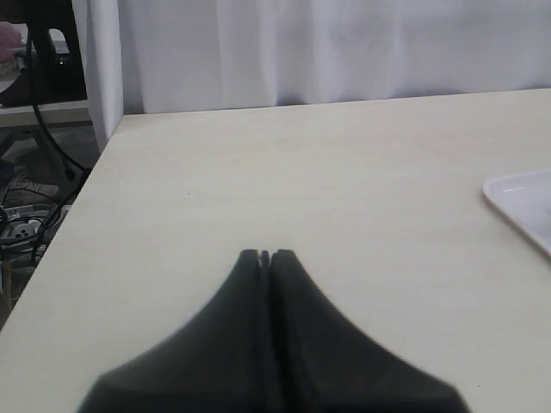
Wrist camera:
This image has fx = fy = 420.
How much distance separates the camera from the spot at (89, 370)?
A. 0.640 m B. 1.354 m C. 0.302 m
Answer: C.
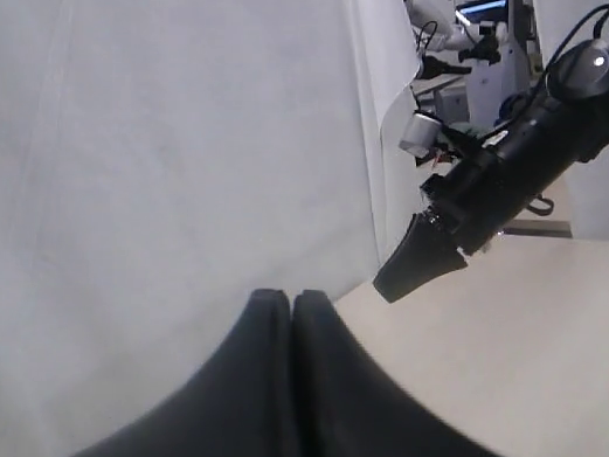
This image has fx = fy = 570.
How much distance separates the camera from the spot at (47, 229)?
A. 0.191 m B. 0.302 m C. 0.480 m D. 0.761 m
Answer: D.
